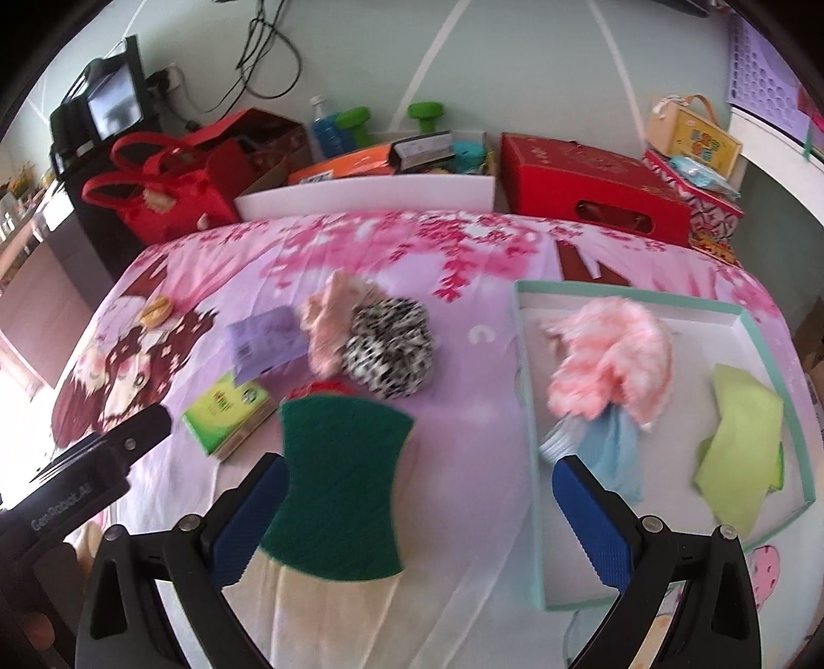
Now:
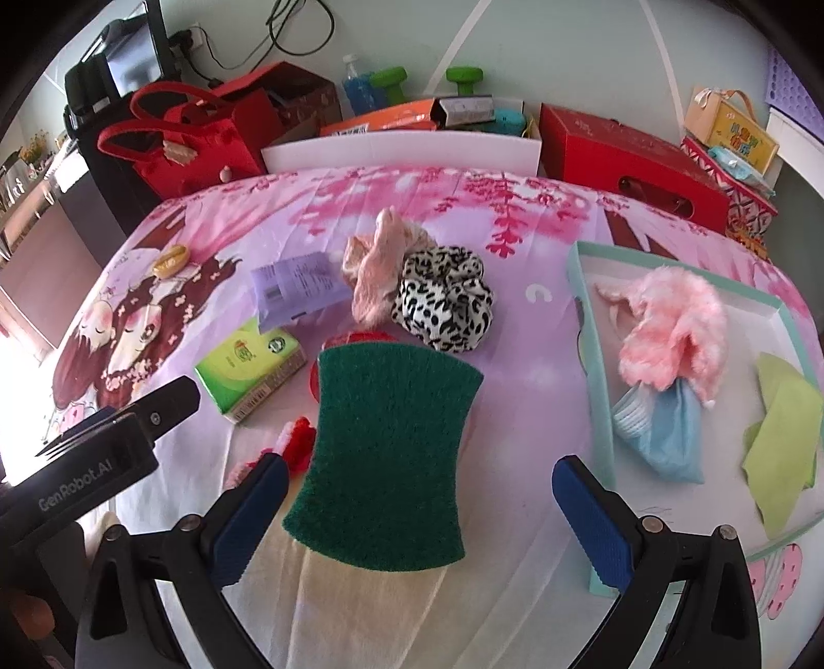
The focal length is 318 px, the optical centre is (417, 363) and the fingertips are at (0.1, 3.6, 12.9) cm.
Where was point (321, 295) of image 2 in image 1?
[284, 350]
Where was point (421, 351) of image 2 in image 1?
[360, 403]
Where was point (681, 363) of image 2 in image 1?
[612, 391]
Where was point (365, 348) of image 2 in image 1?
[315, 401]
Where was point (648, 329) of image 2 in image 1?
[575, 364]
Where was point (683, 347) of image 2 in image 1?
[612, 377]
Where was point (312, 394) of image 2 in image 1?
[279, 438]
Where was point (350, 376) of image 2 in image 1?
[303, 426]
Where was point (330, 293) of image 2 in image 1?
[293, 349]
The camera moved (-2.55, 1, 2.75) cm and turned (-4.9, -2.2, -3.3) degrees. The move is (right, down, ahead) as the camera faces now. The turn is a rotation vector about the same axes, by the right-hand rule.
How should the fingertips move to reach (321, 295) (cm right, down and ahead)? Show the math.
Match in image 1: (284, 350)
Lens distortion: too large to triangulate
Depth ≈ 18.3 cm
Right of the camera ≈ -5.8 cm
Down from the camera ≈ -4.2 cm
From the fingertips = (right, down, depth) - fingertips = (-5.8, -4.2, 18.3) - (0.1, 3.6, 12.9) = (-5.9, -7.8, 5.4) cm
Between the fingers? no
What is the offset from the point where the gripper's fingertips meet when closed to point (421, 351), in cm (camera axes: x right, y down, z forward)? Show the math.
Match in image 1: (360, 403)
Lens distortion: small
Without the rotation = (360, 403) rotated by (4.9, 2.2, 3.3) degrees = (371, 373)
Disparity in x = 371 - 421 = -50 px
Pixels from centre = 371 - 417 = -46 px
Depth = (focal length * move right - pixels from centre * move ahead) / disparity = (318 * (-2.55) - (-46) * 2.75) / (-50) = (-810.9 - (-126.5)) / (-50) = -684.4 / (-50) = 13.7 cm
Right of the camera = (x - centre x) * depth / focal length = (421 - 417) * 13.7 / 318 = 0.2 cm
Down from the camera = (y - centre y) * depth / focal length = (351 - 363) * 13.7 / 318 = -0.5 cm
From the fingertips = (right, down, depth) - fingertips = (0.2, -0.5, 13.7) - (0.1, 3.6, 12.9) = (0.1, -4.1, 0.8) cm
Between the fingers? no
